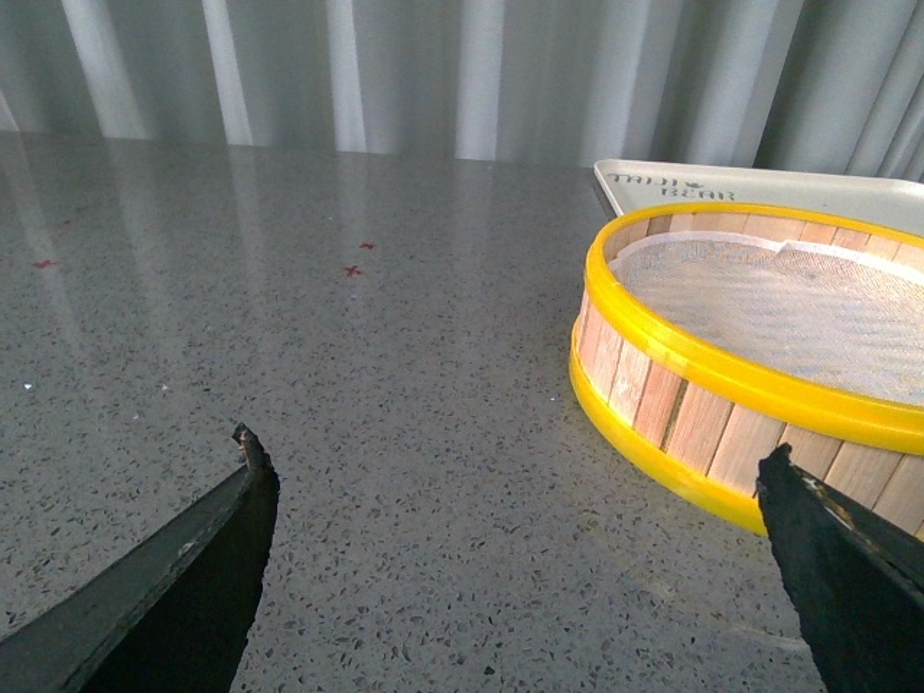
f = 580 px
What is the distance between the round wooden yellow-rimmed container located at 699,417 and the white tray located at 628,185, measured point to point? ~48.6 centimeters
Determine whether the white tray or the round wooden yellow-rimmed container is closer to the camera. the round wooden yellow-rimmed container
